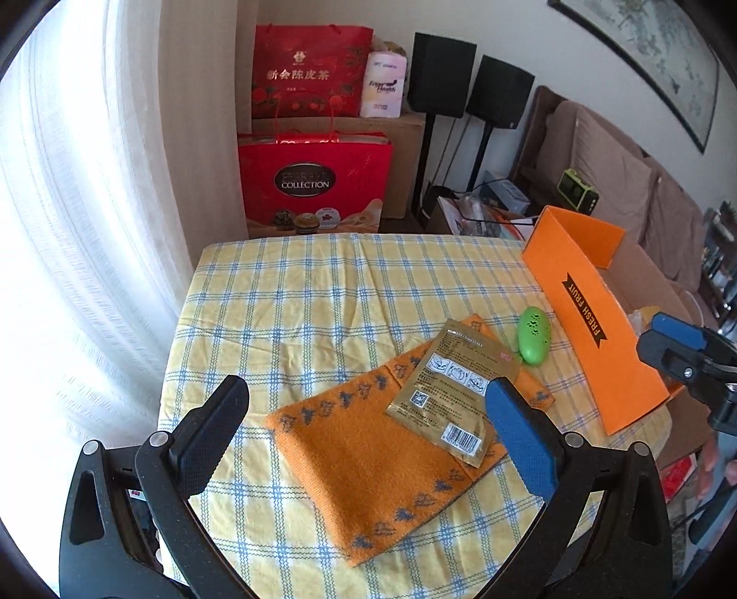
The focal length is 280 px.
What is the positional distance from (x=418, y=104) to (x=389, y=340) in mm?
627

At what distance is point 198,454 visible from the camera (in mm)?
62

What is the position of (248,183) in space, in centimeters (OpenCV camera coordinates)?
(-22.5, -21.8, 48.1)

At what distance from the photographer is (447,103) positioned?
57.9cm

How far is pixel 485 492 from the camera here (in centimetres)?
16.9

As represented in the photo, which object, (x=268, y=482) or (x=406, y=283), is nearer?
(x=268, y=482)

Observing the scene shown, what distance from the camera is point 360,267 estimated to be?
321mm

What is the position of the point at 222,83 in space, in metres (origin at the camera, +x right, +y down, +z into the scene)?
(-0.189, -0.281, 0.260)

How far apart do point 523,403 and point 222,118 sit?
0.433 metres

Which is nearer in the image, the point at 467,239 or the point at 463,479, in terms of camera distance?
the point at 463,479

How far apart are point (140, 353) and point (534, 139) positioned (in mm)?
1280

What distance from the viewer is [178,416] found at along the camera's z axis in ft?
0.606

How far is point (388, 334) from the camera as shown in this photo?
265mm

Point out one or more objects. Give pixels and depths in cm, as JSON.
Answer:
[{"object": "counter", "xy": [295, 295], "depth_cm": 28.4}, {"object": "orange towel", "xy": [369, 443], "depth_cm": 18.5}, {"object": "orange box", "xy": [594, 332], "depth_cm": 23.7}]

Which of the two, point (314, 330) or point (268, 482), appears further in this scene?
point (314, 330)

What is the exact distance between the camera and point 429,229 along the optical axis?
0.764 m

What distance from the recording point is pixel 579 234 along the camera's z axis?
354mm

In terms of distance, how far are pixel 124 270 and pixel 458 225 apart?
668 millimetres
